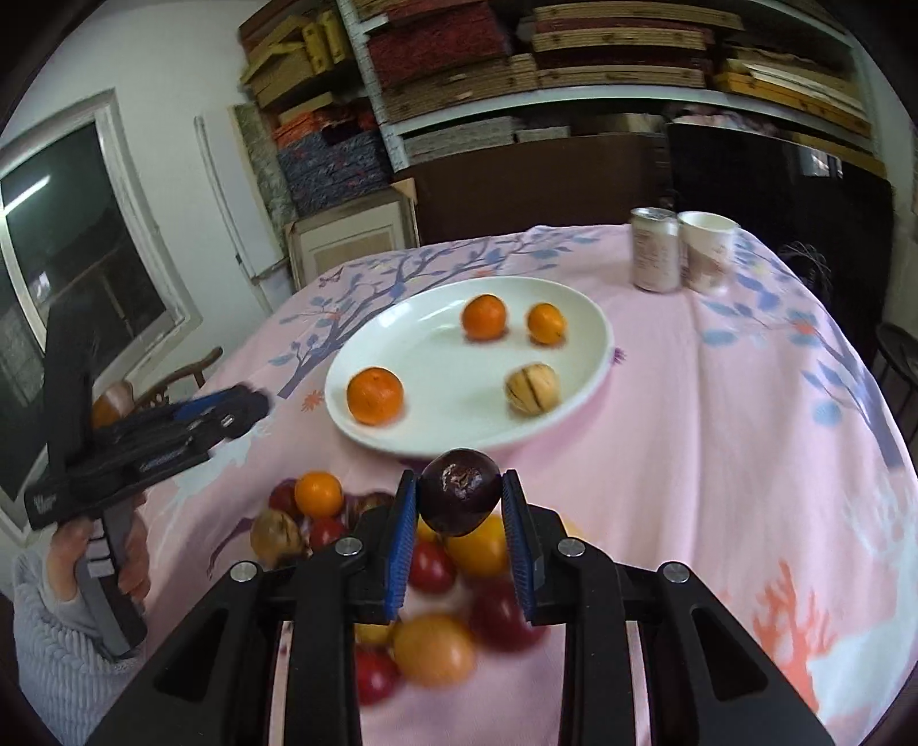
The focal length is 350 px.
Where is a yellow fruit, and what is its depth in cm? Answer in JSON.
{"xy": [479, 552], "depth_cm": 16.9}
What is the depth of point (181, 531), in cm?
24.9
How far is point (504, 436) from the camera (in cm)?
21.1
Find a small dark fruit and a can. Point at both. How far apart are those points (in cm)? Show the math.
Small dark fruit: at (460, 488), depth ≈ 11.2 cm
Can: at (654, 265), depth ≈ 33.4 cm
Gap in the image plane ≈ 27.6 cm
Depth gap = 33.4 − 11.2 = 22.2 cm
Distance = √(gap in the image plane² + depth gap²) = √(27.6² + 22.2²) = 35.4 cm
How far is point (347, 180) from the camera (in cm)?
123.9
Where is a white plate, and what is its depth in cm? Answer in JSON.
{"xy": [451, 376], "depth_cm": 32.1}
